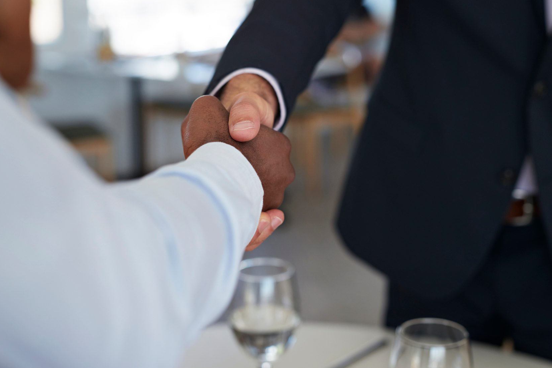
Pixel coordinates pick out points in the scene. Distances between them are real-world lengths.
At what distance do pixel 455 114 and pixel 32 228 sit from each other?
2.99ft

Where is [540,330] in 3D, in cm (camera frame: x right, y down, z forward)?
(45, 25, 108)

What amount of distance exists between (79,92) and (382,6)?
4554 millimetres

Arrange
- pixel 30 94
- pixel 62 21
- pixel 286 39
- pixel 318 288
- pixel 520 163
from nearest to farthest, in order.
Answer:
pixel 286 39 < pixel 520 163 < pixel 318 288 < pixel 30 94 < pixel 62 21

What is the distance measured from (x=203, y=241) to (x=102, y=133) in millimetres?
3914

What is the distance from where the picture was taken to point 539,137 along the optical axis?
1.00 m

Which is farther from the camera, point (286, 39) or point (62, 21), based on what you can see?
point (62, 21)

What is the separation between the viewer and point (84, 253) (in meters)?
0.29

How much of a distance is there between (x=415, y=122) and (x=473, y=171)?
5.2 inches

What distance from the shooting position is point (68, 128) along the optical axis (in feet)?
13.6

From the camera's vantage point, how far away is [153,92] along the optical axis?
5.11 metres

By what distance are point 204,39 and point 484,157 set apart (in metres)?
4.82

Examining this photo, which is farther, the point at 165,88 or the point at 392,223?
the point at 165,88

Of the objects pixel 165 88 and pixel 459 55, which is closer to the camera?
pixel 459 55

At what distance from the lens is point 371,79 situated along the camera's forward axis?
5.39 meters

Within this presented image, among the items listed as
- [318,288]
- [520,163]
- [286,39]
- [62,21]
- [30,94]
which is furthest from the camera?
[62,21]

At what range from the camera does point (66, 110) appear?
15.3ft

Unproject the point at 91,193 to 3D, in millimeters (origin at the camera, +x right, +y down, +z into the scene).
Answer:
(-89, 5, 306)

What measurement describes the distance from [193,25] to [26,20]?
399cm

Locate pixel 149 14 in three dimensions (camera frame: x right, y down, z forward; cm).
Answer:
(-105, -140, 518)

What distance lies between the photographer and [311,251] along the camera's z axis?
355 centimetres

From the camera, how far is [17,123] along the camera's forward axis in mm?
279

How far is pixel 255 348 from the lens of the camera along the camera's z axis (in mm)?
711
